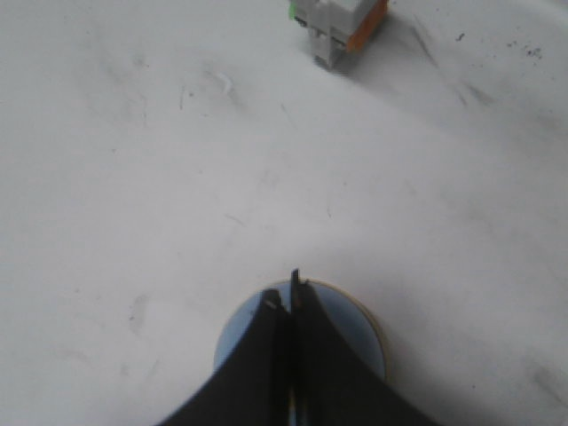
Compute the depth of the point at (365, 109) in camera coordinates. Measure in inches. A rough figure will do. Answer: 8 in.
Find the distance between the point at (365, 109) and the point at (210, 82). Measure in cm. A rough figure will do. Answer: 7 cm.
